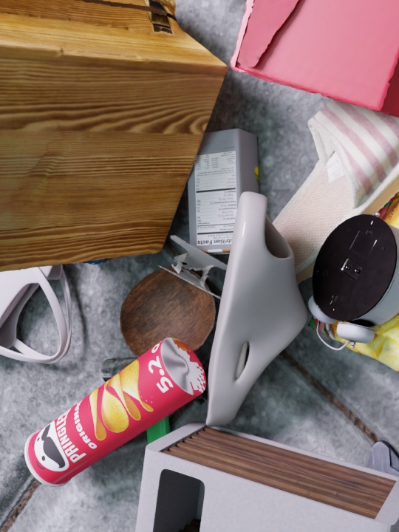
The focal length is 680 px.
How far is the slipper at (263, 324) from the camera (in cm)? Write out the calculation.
Edge pixels: (263, 195), (221, 426)
Real size parallel to the image plane ≈ 22.4 cm
Size in the image = √((263 − 221)² + (426 − 195)²) = 235 px
Distance = focal length × real size / size in the image = 680 × 22.4 / 235 = 64.8 cm
